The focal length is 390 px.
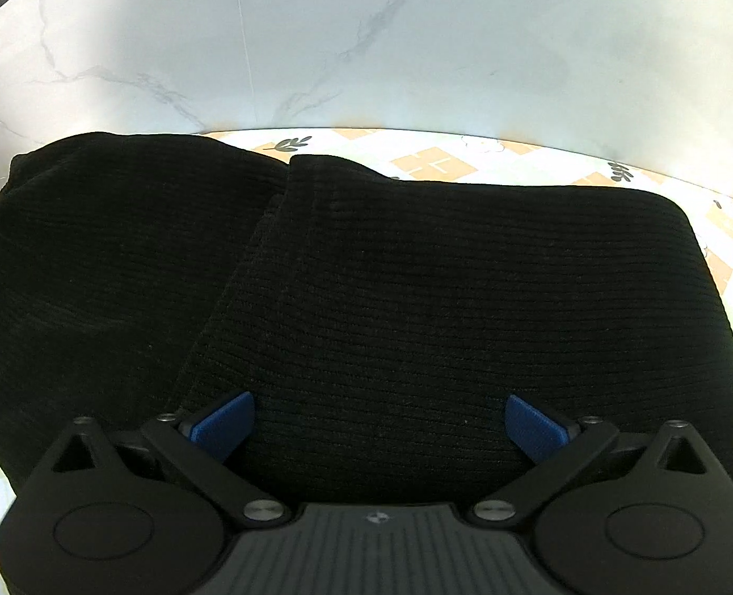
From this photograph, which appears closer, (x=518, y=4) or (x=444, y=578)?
(x=444, y=578)

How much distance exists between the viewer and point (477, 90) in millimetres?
311

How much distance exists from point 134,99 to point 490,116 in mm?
397

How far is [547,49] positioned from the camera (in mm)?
264

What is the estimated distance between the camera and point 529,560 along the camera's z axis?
0.141ft

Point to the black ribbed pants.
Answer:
(435, 289)

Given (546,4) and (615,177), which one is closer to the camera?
(546,4)

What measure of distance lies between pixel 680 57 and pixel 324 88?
0.342 metres

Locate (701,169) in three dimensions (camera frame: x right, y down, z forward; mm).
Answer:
(352, -143, 287)

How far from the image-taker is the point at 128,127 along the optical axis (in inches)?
15.43

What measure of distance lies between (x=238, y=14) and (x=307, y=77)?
0.320ft

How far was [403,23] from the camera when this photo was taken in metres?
0.278

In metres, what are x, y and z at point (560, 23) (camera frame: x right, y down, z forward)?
(0.159, -0.236, 0.242)

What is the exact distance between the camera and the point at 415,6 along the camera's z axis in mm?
264

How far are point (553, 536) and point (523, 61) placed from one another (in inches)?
13.95

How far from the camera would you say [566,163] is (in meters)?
0.320

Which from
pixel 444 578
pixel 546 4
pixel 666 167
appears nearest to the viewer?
pixel 444 578

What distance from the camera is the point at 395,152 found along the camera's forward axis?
0.330 meters
